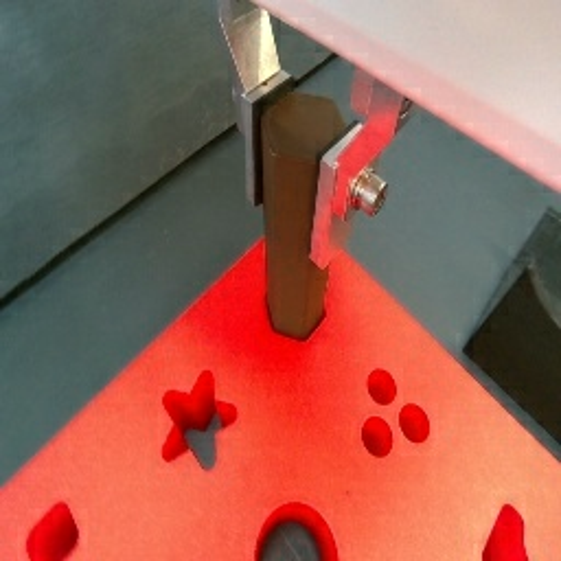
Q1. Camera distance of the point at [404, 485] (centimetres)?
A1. 15.6 cm

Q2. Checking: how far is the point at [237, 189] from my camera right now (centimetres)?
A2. 30.3 cm

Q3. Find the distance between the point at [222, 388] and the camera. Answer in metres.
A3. 0.174 m

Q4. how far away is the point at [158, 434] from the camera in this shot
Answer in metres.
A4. 0.164 m

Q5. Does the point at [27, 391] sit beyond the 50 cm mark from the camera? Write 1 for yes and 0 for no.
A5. 0

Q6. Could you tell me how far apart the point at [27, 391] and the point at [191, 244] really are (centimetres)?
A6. 13.4 cm

